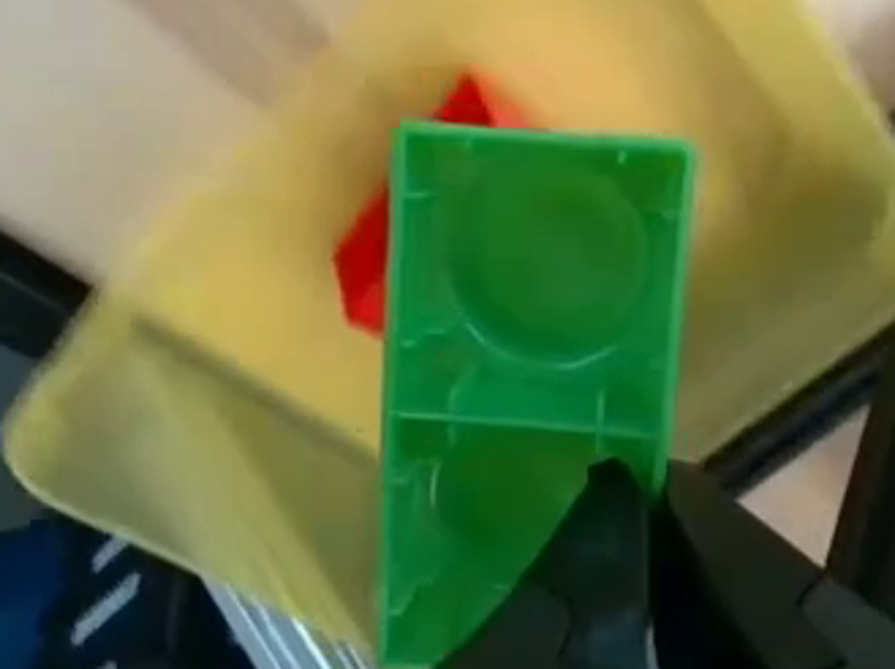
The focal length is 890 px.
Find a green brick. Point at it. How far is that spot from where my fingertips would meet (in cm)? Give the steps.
Where the fingertips would meet: pixel (656, 506), depth ≈ 10.9 cm
Green brick: pixel (520, 276), depth ≈ 10.0 cm
Ahead = object depth - fingertip depth = 10.0 - 10.9 = -0.9 cm
Right of the fingertips ≈ -1.6 cm
Down from the fingertips ≈ -2.7 cm
Distance = √(ahead² + right² + down²) = √((-0.9)² + (-1.6)² + (-2.7)²) = 3.3 cm
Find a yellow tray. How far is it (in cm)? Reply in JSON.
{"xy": [792, 167], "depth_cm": 25.2}
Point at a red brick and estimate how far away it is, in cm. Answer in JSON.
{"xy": [365, 270], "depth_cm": 22.2}
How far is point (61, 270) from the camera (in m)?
0.232
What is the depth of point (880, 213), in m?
0.217
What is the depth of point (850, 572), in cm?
18.4
